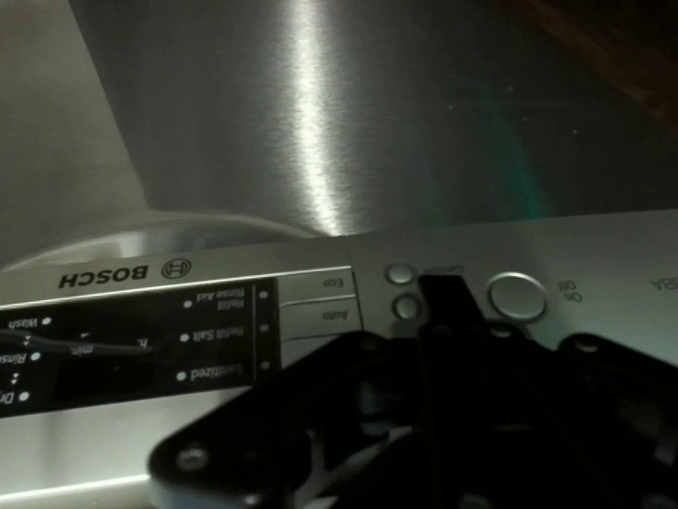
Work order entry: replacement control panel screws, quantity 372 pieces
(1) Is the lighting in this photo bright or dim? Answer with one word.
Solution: Dim
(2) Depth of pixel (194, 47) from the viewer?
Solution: Roughly 460 mm.
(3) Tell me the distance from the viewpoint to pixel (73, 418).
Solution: Roughly 167 mm.
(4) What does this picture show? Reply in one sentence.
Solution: A black robotic gripper is held over the silver control panel of a Bosch appliance, which appears upside down in the view.
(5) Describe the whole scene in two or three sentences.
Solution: A silver Bosch control panel with a dark display, round buttons and printed labels runs across the view, upside down. Beyond it is a brushed metal surface with a bright streak of reflected light and a faint green reflection. A black gripper covers part of the lower right, in front of the panel.
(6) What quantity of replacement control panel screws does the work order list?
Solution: The work order lists 372 pieces.
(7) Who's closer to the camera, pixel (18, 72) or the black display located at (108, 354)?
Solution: The black display located at (108, 354).
